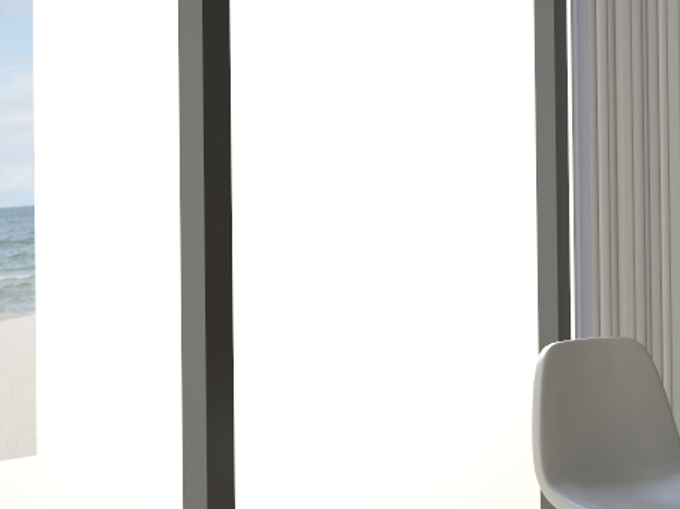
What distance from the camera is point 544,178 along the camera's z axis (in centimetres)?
341

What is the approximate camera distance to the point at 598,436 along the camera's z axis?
2872mm

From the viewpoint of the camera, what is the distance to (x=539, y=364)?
2.81 m

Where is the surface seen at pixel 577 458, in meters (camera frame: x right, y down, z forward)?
(0.48, 0.41, 2.83)

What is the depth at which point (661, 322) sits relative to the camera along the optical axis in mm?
3627

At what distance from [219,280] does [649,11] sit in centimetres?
176

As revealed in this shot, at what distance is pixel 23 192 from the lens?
13390 millimetres

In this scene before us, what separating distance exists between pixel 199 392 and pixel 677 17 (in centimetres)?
200

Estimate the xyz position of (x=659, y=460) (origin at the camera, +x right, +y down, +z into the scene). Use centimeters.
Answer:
(67, 42, 290)

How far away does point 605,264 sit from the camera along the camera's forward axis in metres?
3.35

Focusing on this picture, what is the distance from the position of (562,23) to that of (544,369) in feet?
3.35

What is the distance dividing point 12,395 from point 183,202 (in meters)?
11.8

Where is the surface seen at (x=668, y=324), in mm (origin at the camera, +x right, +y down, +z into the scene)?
(881, 180, 3685)

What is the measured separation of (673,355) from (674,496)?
1.02 metres

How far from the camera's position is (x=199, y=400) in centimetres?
230

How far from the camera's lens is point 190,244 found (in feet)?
7.50

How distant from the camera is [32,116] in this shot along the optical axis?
13366 mm
